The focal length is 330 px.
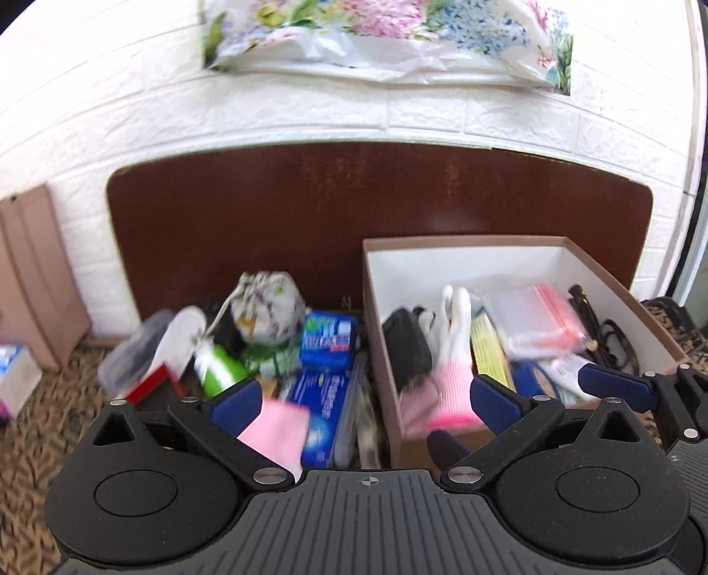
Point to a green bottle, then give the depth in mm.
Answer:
(221, 367), 302 mm

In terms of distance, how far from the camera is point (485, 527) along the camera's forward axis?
0.04 metres

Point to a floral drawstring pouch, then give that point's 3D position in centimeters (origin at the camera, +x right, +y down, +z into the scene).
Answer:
(270, 304), at (-10.1, 0.4, 33.1)

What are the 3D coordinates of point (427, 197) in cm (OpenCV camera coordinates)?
(7.2, -12.5, 38.4)

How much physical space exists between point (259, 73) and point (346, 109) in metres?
0.11

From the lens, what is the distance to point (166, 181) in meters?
0.33

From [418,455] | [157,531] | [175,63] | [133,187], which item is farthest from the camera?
[133,187]

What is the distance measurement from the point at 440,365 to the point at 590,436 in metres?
0.20

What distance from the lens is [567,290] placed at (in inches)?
16.52

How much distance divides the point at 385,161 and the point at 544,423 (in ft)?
1.12

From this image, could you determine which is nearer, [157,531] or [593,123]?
[157,531]

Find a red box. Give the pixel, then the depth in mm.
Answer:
[148,382], 296 mm

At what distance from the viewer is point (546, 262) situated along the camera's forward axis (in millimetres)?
432

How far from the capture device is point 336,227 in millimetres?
391

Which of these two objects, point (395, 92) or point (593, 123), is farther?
point (593, 123)

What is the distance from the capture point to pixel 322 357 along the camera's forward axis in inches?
13.00

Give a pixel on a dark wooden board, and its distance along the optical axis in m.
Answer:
(309, 212), 0.378 m

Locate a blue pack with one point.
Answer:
(329, 340)

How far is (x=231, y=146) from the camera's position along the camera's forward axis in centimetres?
32.9

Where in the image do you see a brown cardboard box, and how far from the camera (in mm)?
(606, 300), 335 mm

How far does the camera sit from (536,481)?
0.05 meters

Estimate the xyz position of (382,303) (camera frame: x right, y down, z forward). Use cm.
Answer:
(2.0, 0.4, 43.4)

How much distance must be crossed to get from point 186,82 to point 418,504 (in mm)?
443
